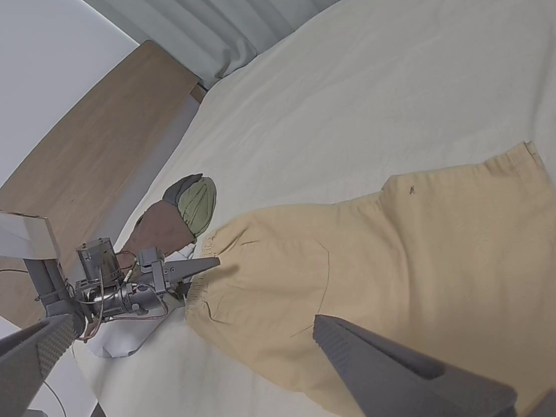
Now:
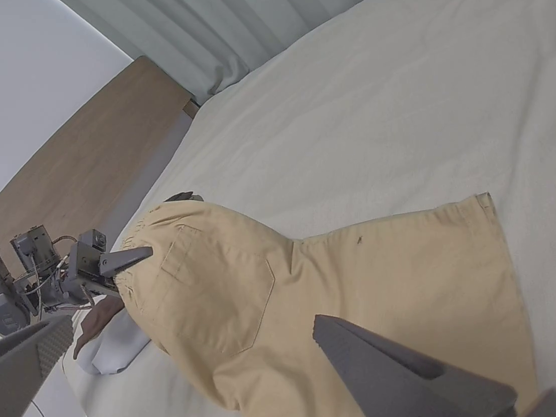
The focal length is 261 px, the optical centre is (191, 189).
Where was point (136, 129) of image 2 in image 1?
[144, 113]
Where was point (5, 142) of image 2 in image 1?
[12, 129]
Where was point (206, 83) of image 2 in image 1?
[213, 66]
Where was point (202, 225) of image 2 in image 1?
moved
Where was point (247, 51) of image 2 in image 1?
[255, 33]
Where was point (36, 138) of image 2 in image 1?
[44, 124]
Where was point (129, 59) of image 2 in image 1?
[136, 43]
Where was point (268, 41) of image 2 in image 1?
[277, 23]
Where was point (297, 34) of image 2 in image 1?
[306, 16]
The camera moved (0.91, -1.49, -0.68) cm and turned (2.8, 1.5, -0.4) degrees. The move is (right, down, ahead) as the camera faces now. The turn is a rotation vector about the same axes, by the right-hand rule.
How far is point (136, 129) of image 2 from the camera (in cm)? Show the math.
Same point in image 1: (144, 113)
Lens distortion: small
Without the rotation = (144, 113) rotated by (-2.8, -1.5, 0.4) degrees = (138, 126)
Disparity in y = 126 - 129 = -3 px, too small to triangulate
Depth ≈ 126.5 cm
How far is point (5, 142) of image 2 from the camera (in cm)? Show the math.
Same point in image 1: (12, 129)
Lens distortion: too large to triangulate
Depth ≈ 96.3 cm
